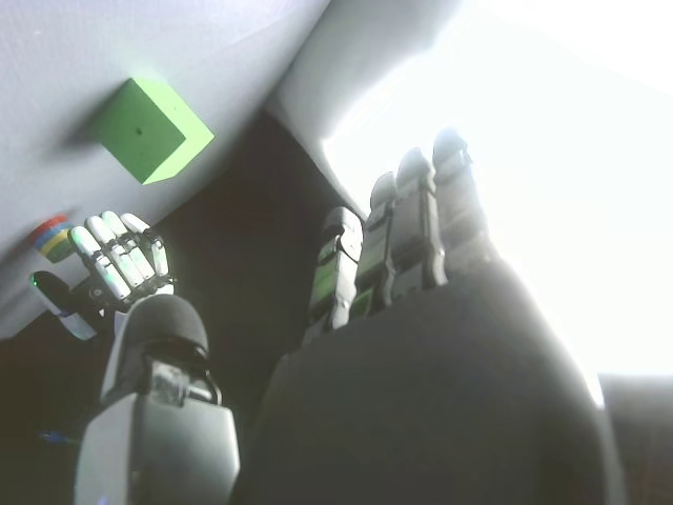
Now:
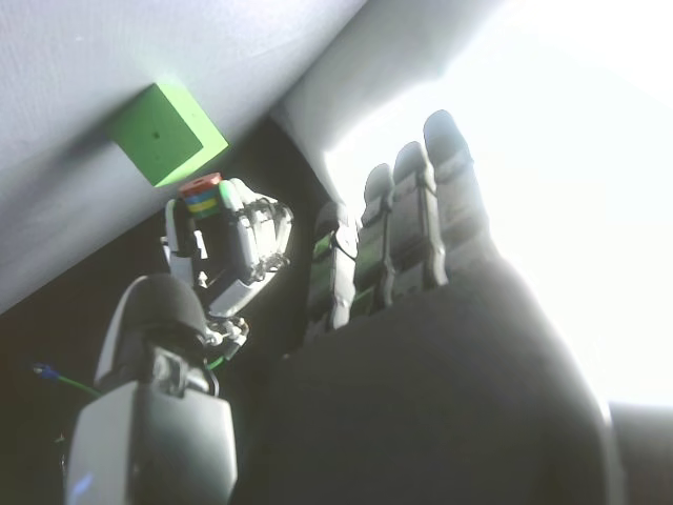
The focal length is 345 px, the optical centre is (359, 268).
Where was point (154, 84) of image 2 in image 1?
[130, 79]
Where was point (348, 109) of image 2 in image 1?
[340, 93]
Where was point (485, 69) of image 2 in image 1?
[476, 37]
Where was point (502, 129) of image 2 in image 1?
[499, 99]
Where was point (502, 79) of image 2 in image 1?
[495, 45]
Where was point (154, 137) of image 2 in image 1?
[136, 133]
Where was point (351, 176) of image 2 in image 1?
[349, 162]
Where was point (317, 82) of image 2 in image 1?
[306, 68]
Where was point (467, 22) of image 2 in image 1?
out of view
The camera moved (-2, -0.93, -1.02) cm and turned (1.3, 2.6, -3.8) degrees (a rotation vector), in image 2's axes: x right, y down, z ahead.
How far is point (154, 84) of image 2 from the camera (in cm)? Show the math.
Match in image 1: (130, 79)
Lens distortion: small
With the camera's turn undone = (130, 79) rotated by (-1.3, -2.6, 3.8) degrees = (123, 68)
Shift in x = 123 − 154 = -31 px
Pixels from centre = 123 − 359 = -236 px
Depth = (focal length × move right − pixels from centre × move ahead) / shift = (345 × (-2) − (-236) × (-1.02)) / (-31) = (-690 − 240.72) / (-31) = -930.72 / (-31) = 30.0 cm
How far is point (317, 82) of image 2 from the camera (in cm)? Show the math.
Match in image 1: (306, 68)
Lens distortion: small
With the camera's turn undone = (306, 68) rotated by (-1.3, -2.6, 3.8) degrees = (304, 73)
Shift in x = 304 − 317 = -13 px
Pixels from centre = 304 − 359 = -55 px
Depth = (focal length × move right − pixels from centre × move ahead) / shift = (345 × (-2) − (-55) × (-1.02)) / (-13) = (-690 − 56.1) / (-13) = -746.1 / (-13) = 57.4 cm
